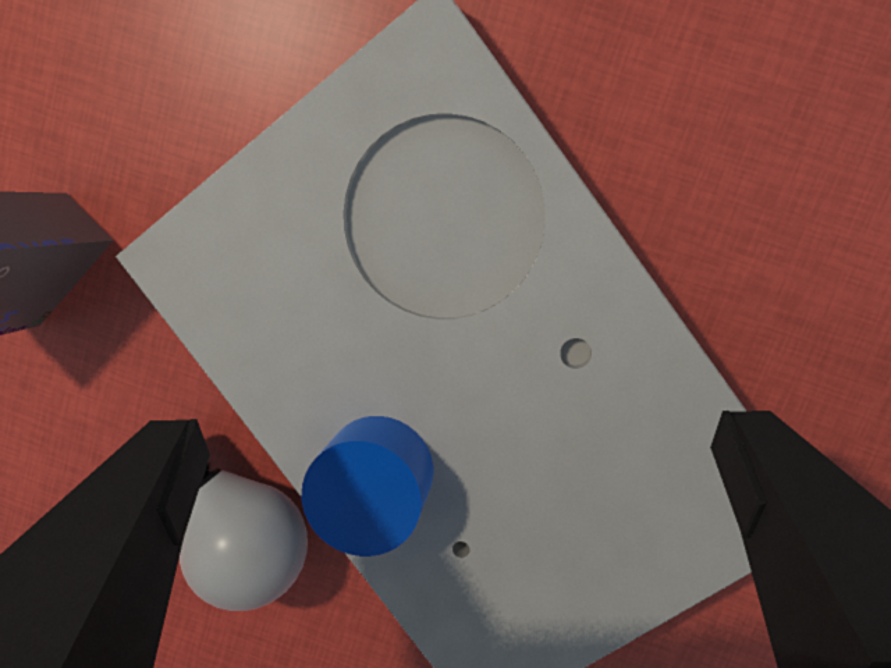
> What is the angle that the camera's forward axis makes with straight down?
13 deg
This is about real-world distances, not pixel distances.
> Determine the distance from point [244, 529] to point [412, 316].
7.5 cm
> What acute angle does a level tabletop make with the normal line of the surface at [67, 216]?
0 deg
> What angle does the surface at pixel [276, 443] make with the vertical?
90 deg
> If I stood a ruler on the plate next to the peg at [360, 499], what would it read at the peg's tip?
2.2 cm
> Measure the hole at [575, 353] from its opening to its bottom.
0.5 cm
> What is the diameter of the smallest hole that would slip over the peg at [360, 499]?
3.1 cm
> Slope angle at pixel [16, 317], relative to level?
90 deg
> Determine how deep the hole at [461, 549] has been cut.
0.7 cm
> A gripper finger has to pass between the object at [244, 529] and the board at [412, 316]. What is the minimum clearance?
0.6 cm
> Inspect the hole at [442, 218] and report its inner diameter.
5.4 cm
